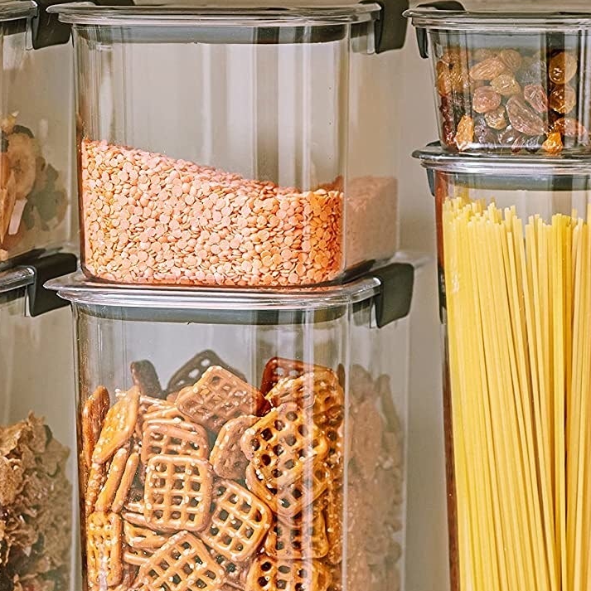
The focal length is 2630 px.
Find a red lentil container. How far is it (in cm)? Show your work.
Pixel: (230, 144)
Endpoints: (78, 129), (391, 157)
Size in pixels = √((391 - 78)² + (157 - 129)²) = 314 px
Real size ≈ 15.6 cm
Distance = focal length · real size / size in pixels = 2630 · 15.6 / 314 = 130.7 cm
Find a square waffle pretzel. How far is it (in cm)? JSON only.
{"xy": [181, 575], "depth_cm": 132.2}
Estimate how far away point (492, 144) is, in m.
1.29
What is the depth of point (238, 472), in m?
1.31
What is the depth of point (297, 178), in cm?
130.1
